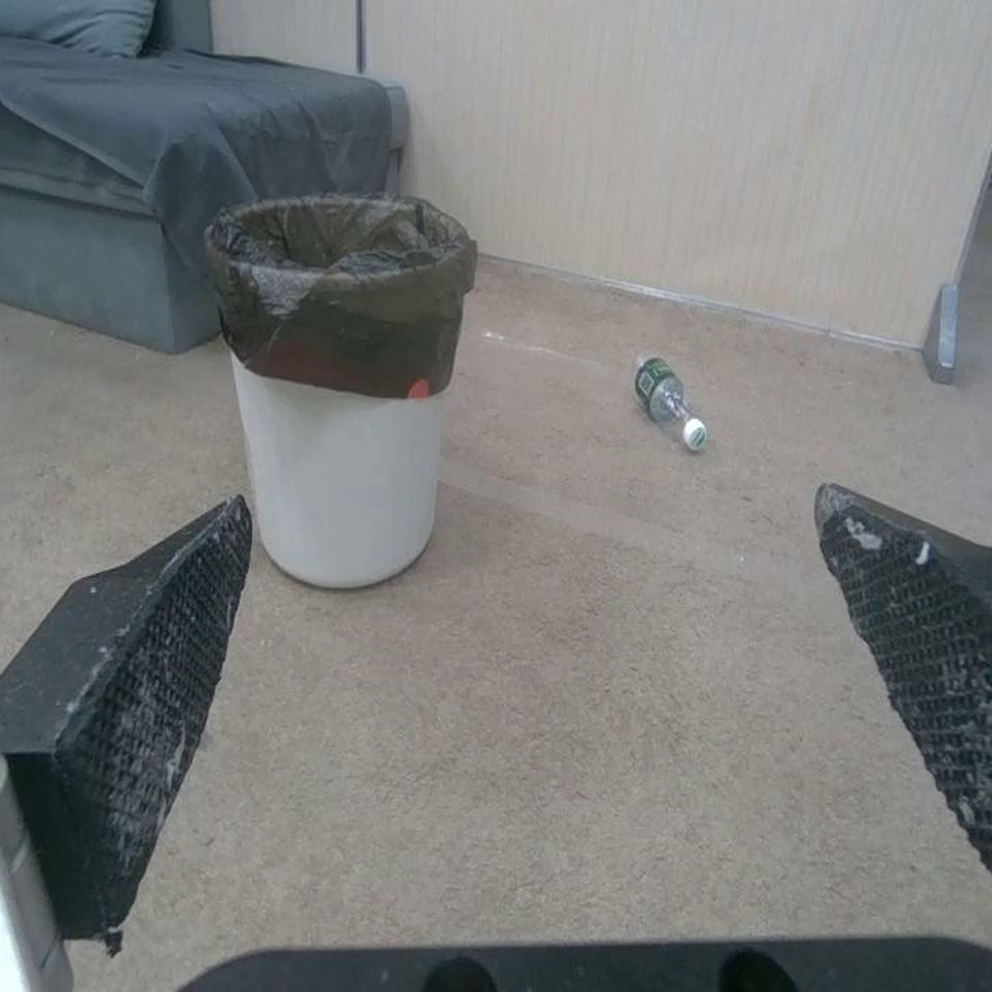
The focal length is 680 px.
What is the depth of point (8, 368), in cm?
102.1
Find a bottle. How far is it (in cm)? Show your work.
Location: (662, 397)
Edges: (636, 361), (701, 448)
Size in the image = sqrt((701 - 636)^2 + (448 - 361)^2) = 109 px
Real size: about 15.7 cm
Distance from the camera = focal length * real size / size in the image = 680 * 15.7 / 109 = 97.9 cm
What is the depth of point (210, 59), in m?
1.518
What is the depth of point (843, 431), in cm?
106.0
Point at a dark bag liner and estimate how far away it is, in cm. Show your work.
Location: (341, 287)
Edges: (219, 292), (461, 300)
Size in the image = sqrt((461 - 219)^2 + (300 - 292)^2) = 242 px
Real size: about 21.2 cm
Distance from the camera = focal length * real size / size in the image = 680 * 21.2 / 242 = 59.6 cm
